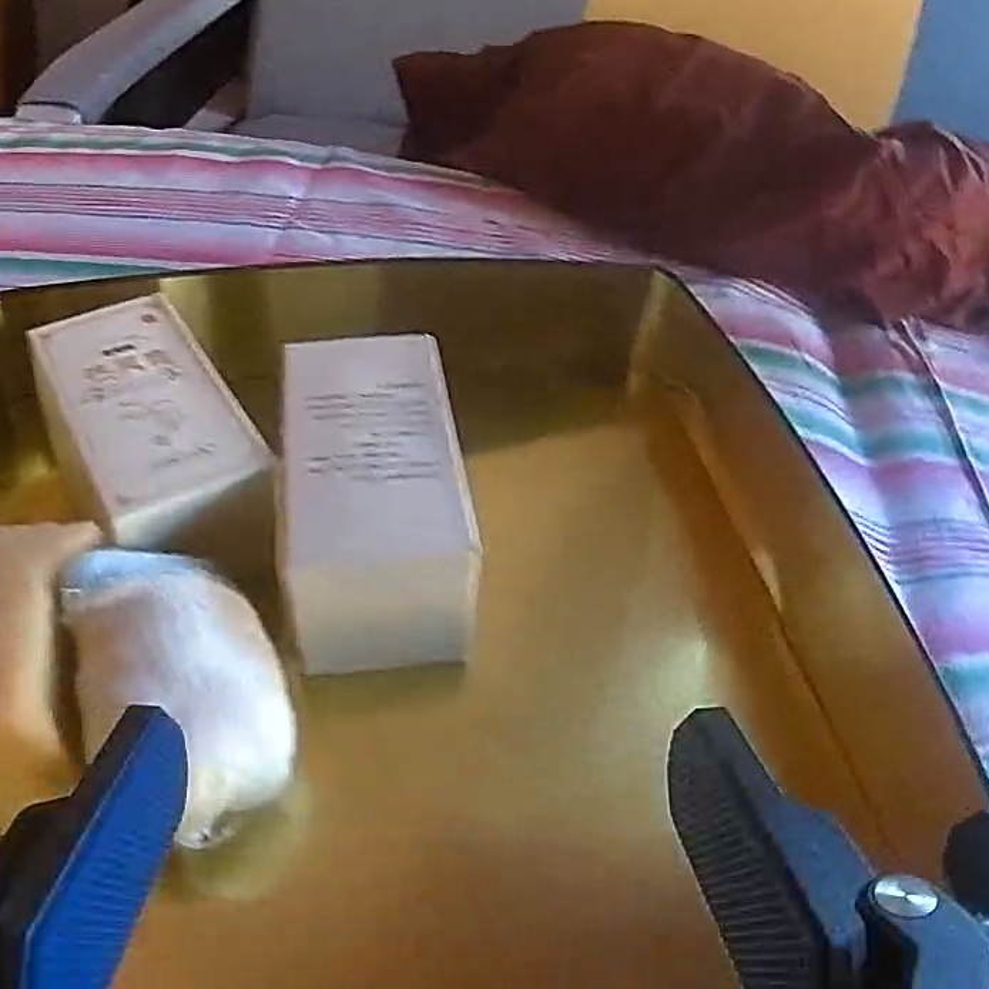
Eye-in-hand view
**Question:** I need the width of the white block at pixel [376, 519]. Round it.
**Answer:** It's about 5 centimeters across.

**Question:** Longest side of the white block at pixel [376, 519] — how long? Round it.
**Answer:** I'd guess 11 centimeters.

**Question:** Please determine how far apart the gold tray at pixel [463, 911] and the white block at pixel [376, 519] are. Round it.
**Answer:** About 11 centimeters, straight-line.

